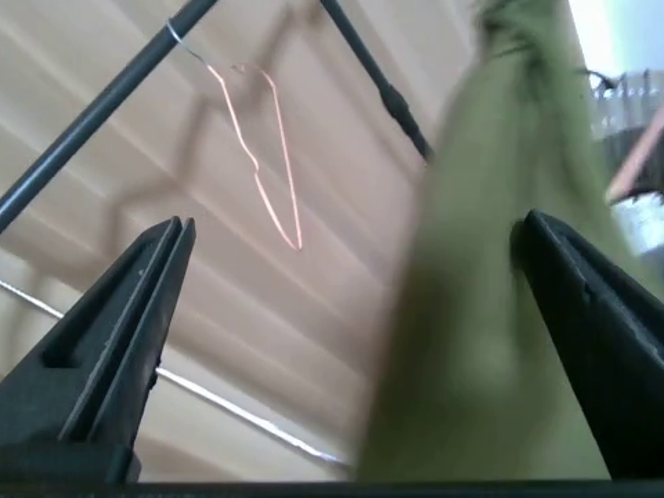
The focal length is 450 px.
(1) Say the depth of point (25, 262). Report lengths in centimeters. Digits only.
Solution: 56.9
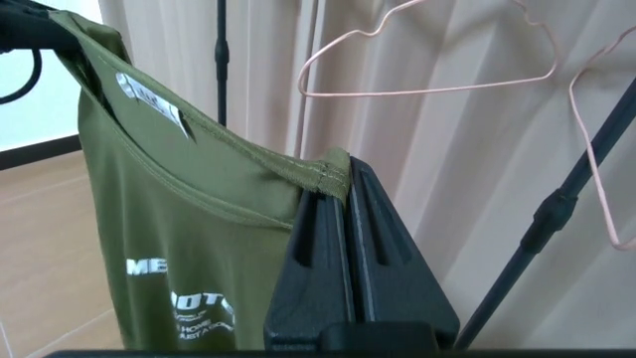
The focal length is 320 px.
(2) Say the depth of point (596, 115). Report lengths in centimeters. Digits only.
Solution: 48.0
